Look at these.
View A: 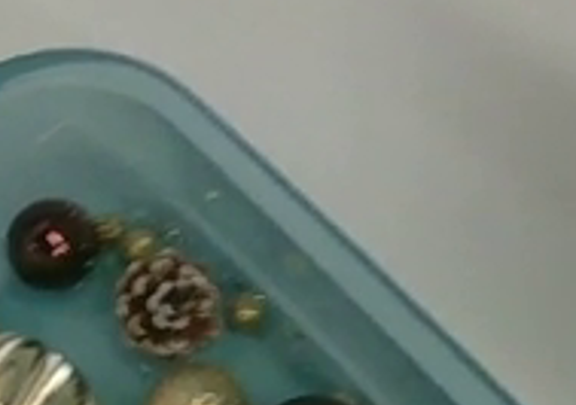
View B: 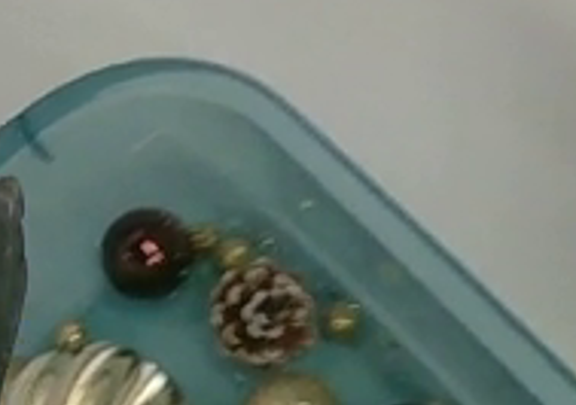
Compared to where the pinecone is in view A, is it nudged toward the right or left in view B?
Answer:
right
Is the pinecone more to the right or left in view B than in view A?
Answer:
right
